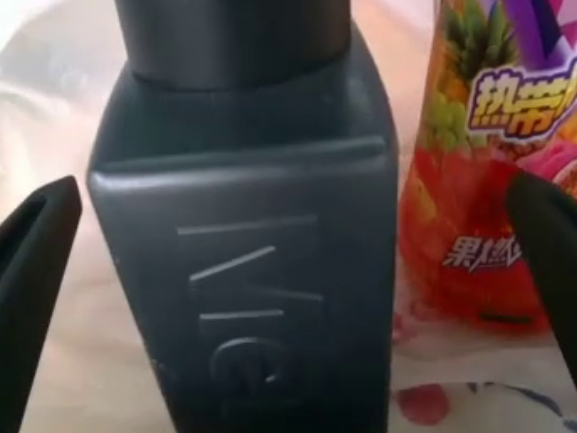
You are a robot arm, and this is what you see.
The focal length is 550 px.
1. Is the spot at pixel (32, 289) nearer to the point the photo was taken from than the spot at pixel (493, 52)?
yes
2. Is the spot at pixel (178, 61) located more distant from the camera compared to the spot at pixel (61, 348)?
no
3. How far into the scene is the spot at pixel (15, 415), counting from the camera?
84 mm
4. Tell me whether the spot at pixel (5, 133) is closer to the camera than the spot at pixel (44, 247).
no
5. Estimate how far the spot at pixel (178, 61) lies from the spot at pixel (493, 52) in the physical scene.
85 mm
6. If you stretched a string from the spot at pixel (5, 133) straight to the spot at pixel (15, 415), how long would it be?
111 mm
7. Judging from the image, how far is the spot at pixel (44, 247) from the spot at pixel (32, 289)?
9 mm
